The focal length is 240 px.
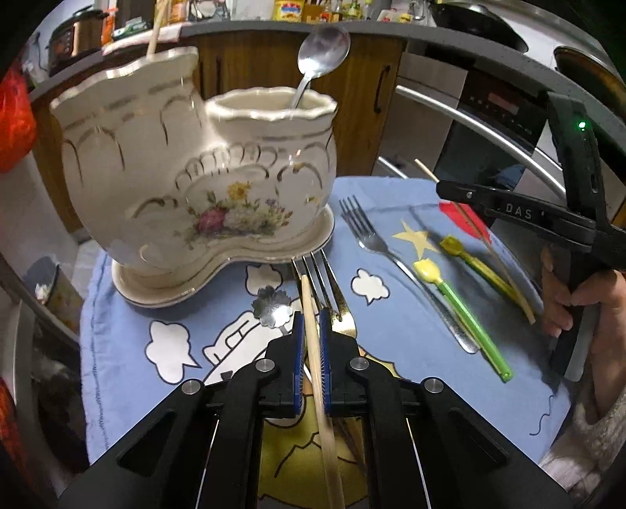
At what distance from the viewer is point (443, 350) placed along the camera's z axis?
155 millimetres

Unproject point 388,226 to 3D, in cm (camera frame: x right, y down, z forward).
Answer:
(7.6, -3.3, 23.6)

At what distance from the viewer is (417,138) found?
51.0 cm

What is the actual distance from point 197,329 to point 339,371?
0.111m

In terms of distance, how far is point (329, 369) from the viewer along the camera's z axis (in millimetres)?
79

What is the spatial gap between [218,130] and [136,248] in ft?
0.243

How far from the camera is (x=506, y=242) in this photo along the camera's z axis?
15.07 inches

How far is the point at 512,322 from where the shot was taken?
0.567 feet

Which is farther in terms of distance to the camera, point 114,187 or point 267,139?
point 267,139

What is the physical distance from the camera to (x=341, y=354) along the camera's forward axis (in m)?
0.087

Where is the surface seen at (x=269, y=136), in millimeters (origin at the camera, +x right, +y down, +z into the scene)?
(-22, -60, 106)

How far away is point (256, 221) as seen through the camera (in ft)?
0.454

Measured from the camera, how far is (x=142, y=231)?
3.74 inches

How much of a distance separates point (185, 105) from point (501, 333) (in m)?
0.282

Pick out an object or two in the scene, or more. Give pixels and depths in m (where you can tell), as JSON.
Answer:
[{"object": "silver fork", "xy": [375, 243], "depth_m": 0.219}, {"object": "cream ceramic utensil holder", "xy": [195, 187], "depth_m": 0.104}, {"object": "wooden chopstick", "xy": [313, 324]}, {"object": "flower-ended spoon", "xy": [272, 307], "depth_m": 0.166}]

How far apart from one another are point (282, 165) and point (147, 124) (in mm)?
71

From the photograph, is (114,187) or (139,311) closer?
(114,187)

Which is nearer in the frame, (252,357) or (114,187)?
(114,187)
